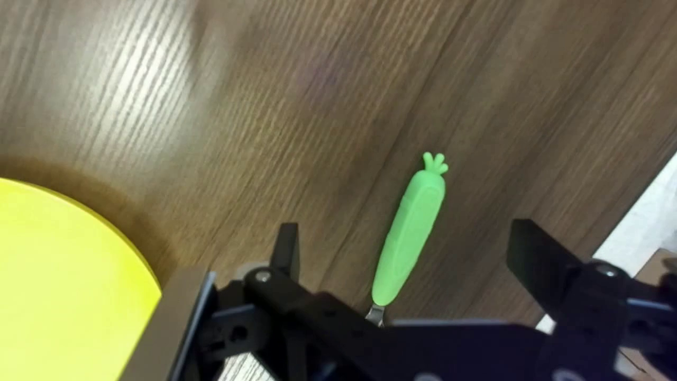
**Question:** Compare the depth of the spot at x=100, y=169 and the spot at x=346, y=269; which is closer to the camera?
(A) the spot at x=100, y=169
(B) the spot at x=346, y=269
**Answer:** (A) the spot at x=100, y=169

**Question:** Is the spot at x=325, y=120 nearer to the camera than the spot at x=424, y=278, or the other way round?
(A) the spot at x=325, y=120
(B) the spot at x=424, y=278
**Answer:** (A) the spot at x=325, y=120

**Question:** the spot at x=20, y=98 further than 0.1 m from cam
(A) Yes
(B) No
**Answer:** (A) Yes

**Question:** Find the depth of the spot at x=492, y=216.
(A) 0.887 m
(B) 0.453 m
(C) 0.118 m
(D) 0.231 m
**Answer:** (D) 0.231 m

